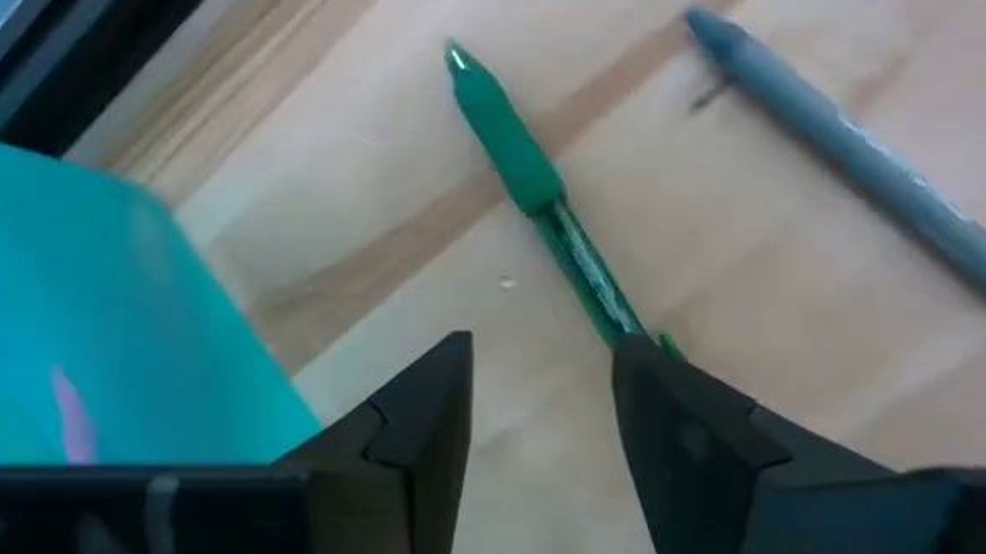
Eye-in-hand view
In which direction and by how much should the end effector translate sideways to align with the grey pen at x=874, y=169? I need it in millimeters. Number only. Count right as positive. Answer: +68
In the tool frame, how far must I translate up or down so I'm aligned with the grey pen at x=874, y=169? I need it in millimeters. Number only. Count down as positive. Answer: -35
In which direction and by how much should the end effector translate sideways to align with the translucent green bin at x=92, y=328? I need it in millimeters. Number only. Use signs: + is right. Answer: -90
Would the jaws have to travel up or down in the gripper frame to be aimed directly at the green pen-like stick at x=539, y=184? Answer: up
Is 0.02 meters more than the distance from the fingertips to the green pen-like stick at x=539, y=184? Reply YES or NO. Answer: NO
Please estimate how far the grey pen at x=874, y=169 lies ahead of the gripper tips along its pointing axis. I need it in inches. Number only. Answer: 0.7
